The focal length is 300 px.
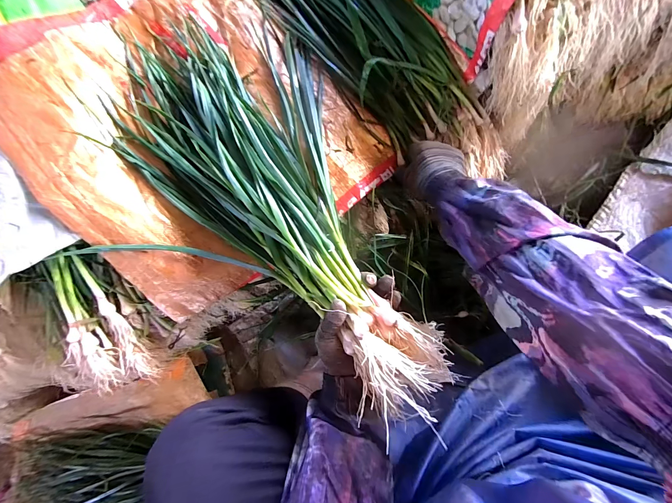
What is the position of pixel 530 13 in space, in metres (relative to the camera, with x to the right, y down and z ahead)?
(0.233, -0.286, 0.355)

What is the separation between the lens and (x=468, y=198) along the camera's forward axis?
13.55 inches

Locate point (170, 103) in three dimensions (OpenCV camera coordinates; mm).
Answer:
(-265, -236, 474)

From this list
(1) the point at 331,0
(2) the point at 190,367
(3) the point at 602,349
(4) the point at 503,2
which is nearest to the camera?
(3) the point at 602,349

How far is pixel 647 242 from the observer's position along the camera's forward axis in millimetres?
395

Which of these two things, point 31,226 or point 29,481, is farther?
point 29,481

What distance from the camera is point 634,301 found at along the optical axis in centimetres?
20.9

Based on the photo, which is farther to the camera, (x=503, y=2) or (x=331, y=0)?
(x=331, y=0)

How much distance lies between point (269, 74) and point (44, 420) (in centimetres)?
99.9

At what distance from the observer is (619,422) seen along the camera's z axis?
19.1 centimetres

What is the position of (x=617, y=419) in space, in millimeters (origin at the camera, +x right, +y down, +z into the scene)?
(183, 109, 192)

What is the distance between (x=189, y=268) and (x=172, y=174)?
0.14m

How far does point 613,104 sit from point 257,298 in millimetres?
790

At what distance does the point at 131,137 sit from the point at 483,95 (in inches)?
21.81

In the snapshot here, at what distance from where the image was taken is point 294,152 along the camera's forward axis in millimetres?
423

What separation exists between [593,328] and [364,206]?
1.115 feet

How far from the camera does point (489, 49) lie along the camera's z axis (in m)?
0.41

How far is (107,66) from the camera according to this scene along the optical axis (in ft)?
1.55

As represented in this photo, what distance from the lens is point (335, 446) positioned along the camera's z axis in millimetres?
324

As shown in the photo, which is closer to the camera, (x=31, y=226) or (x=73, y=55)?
(x=31, y=226)

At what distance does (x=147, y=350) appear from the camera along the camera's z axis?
487 millimetres

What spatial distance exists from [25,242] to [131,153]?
183 millimetres

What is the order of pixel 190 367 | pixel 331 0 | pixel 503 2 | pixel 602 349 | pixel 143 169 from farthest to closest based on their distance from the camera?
pixel 190 367, pixel 331 0, pixel 143 169, pixel 503 2, pixel 602 349
